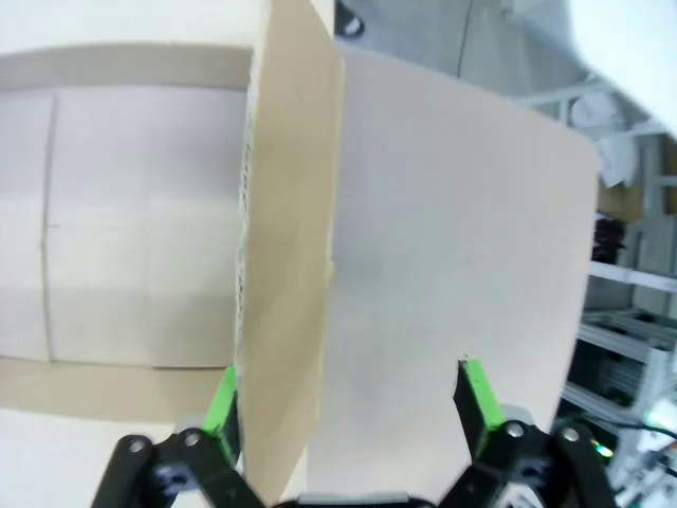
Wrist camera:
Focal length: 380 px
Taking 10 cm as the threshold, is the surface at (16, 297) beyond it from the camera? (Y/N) Y
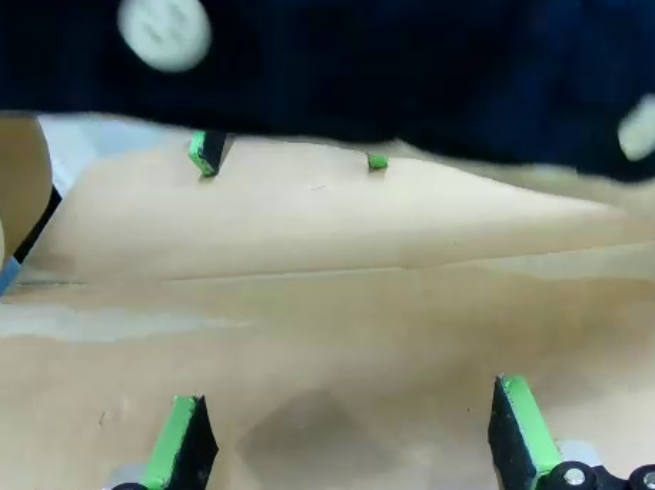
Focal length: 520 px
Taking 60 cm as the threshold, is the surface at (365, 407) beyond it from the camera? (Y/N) N
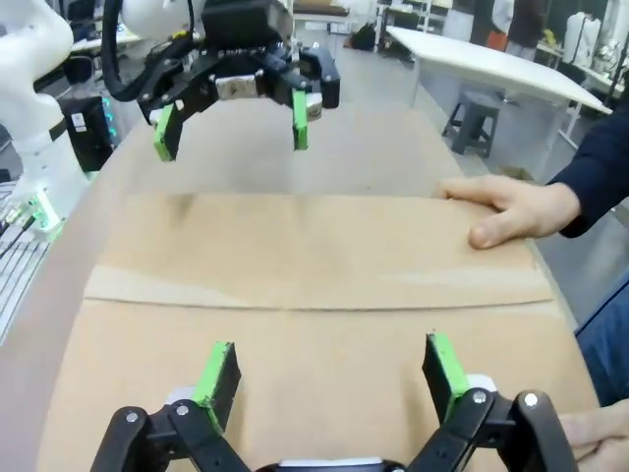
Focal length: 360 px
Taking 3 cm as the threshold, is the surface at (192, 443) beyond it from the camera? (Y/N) Y
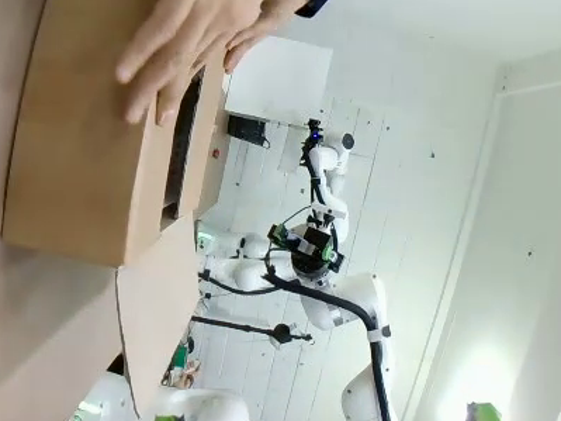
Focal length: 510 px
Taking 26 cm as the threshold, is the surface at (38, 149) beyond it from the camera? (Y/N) Y
